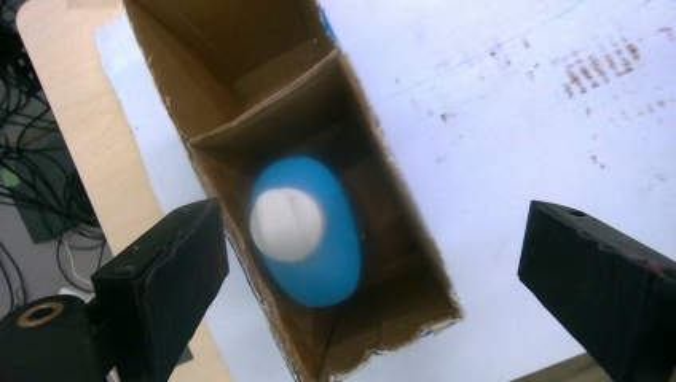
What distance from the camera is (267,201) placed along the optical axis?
0.146 meters

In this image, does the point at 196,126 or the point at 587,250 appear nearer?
the point at 587,250

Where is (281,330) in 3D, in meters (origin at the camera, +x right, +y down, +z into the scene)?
(-0.029, 0.071, 0.177)

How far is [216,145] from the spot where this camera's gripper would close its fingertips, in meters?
0.124

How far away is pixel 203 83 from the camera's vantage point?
26.0 cm

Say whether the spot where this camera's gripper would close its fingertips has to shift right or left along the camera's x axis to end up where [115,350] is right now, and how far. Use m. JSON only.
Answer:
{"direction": "left", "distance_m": 0.050}

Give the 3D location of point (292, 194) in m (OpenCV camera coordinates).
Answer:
(-0.019, 0.001, 0.147)

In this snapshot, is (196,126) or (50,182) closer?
(196,126)

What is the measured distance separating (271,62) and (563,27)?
0.282 metres

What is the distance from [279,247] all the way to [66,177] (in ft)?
4.023

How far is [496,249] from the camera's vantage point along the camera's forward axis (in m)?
0.329

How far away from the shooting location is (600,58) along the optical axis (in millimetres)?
320

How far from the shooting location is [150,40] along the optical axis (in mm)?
204

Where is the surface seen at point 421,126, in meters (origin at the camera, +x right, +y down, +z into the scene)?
(0.081, -0.063, 0.337)

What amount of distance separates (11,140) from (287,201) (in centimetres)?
140.9

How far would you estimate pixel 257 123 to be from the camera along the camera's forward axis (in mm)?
201

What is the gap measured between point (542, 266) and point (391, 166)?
0.344ft

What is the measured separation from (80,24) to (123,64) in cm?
7.7

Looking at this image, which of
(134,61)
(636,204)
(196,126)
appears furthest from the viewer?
(134,61)

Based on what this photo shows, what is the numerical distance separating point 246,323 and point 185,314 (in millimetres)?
310

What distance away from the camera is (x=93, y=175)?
0.395 meters

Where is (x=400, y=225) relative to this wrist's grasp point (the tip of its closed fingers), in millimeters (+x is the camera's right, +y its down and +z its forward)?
(51, 25, 221)

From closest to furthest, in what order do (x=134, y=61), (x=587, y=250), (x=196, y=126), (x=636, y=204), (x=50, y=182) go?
(x=587, y=250), (x=196, y=126), (x=636, y=204), (x=134, y=61), (x=50, y=182)

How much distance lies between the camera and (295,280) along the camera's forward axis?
17.5 centimetres

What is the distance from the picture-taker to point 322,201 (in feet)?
0.523

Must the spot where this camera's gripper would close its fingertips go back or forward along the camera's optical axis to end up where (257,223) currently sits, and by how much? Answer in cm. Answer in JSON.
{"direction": "forward", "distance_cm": 3.4}
